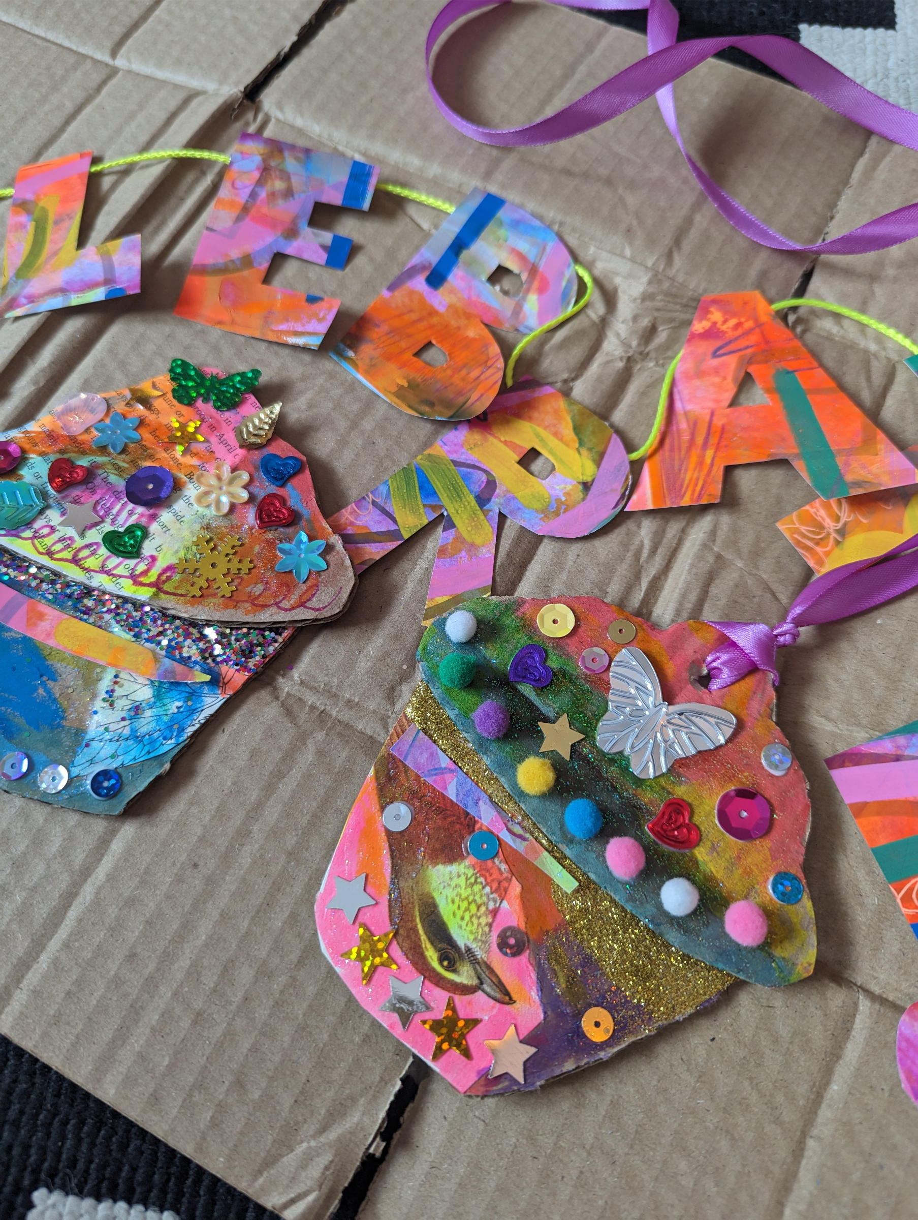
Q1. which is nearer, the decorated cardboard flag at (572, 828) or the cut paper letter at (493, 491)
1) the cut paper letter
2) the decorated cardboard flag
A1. 2) the decorated cardboard flag

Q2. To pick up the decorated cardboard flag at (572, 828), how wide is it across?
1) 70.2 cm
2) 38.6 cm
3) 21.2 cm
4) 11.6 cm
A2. 4) 11.6 cm

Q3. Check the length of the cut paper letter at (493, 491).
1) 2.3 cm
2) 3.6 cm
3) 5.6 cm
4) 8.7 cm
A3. 4) 8.7 cm

